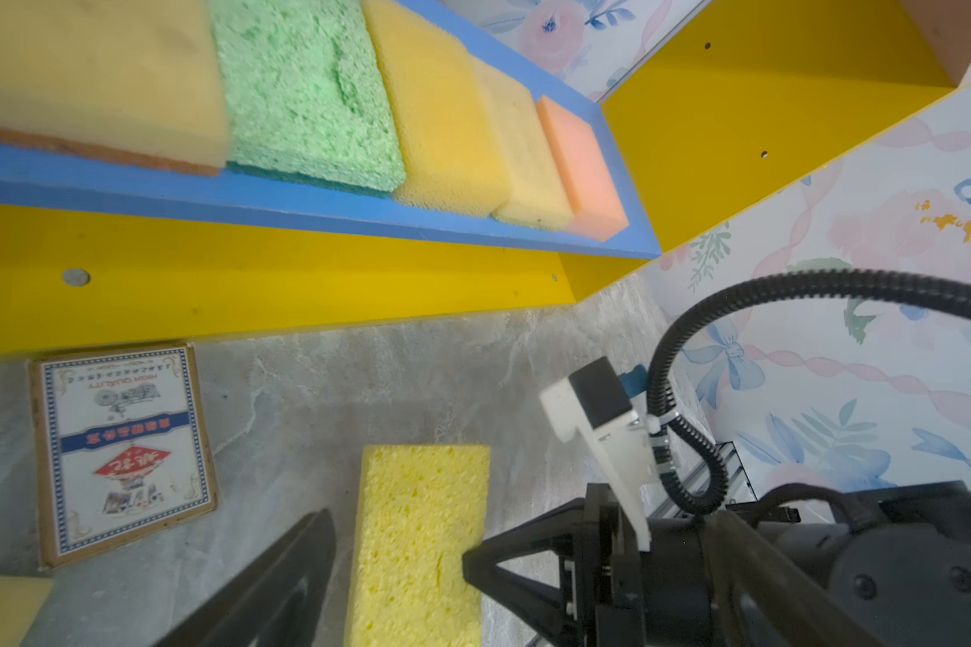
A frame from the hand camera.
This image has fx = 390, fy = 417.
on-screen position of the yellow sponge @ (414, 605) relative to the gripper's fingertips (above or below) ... below
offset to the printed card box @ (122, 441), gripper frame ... 19.2 cm to the left, then 5.0 cm down, then 8.3 cm forward
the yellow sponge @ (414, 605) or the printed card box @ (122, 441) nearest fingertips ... the yellow sponge
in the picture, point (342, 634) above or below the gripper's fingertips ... below
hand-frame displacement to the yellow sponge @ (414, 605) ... 5.5 cm to the left, then 14.1 cm down, then 6.0 cm forward
